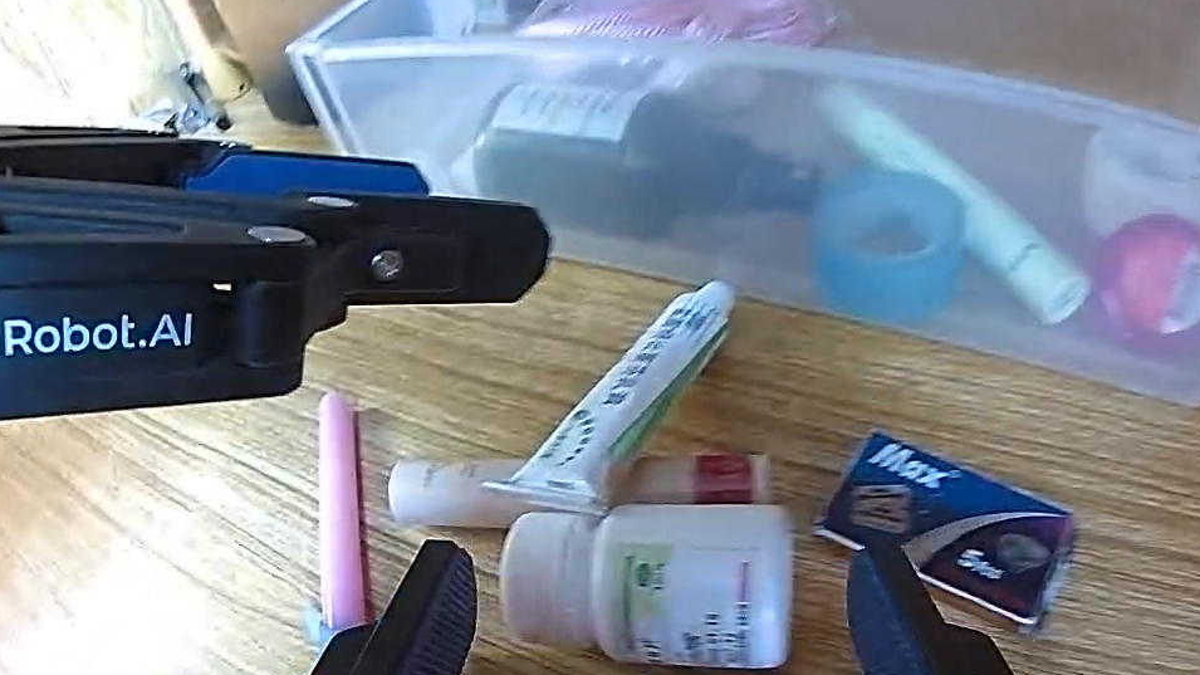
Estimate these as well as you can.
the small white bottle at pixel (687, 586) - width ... 0.03 m
